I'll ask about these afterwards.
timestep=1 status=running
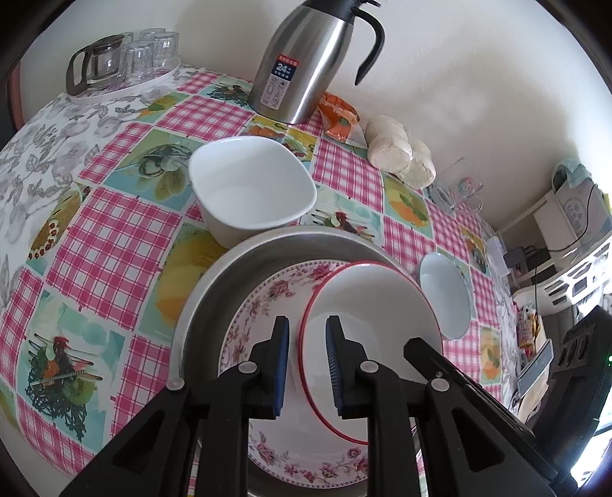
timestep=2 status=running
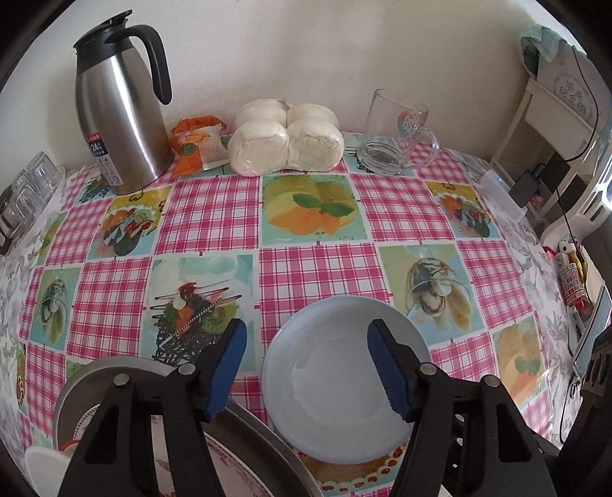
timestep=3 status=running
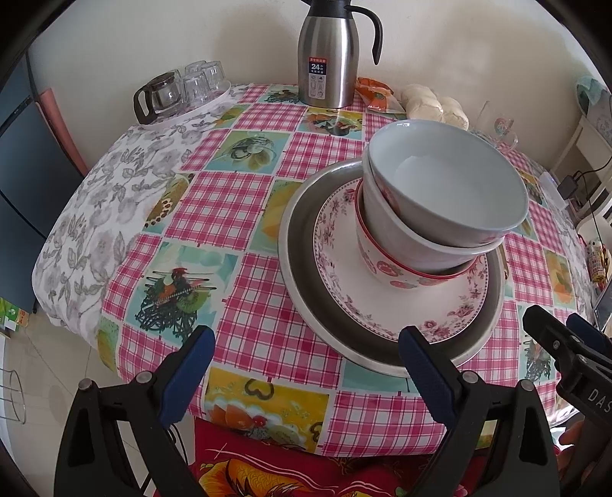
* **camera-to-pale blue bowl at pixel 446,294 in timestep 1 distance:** 277 millimeters
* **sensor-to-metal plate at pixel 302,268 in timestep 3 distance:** 185 millimeters
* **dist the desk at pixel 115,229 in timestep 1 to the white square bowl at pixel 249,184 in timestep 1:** 156 millimeters
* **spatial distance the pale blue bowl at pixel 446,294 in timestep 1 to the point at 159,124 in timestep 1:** 471 millimeters
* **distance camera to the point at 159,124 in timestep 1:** 245 millimeters
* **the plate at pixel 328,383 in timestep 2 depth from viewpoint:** 152 millimeters
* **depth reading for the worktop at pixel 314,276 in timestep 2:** 224 millimeters
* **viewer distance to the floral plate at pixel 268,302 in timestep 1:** 165 millimeters
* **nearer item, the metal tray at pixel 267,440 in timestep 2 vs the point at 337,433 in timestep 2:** the metal tray at pixel 267,440 in timestep 2
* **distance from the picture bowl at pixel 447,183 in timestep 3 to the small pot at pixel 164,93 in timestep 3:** 628 millimeters
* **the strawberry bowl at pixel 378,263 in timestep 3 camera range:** 160 millimeters
